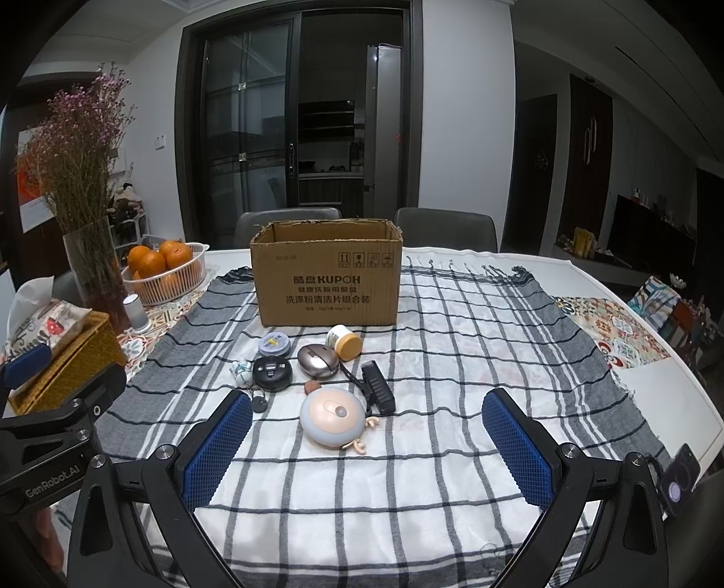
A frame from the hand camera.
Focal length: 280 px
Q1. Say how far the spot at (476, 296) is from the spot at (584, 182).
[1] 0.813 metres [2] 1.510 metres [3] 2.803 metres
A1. 3

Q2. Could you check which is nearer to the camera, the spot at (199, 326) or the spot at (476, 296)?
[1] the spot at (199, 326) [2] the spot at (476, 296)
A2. 1

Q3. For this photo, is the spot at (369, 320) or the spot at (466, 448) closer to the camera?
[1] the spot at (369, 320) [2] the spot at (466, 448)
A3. 2

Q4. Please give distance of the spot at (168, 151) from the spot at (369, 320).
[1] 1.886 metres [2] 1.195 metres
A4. 1

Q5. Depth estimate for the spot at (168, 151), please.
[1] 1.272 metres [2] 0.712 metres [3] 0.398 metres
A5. 1

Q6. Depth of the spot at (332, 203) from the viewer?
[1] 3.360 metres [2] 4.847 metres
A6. 1

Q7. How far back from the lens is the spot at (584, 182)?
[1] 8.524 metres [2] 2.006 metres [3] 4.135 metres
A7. 2

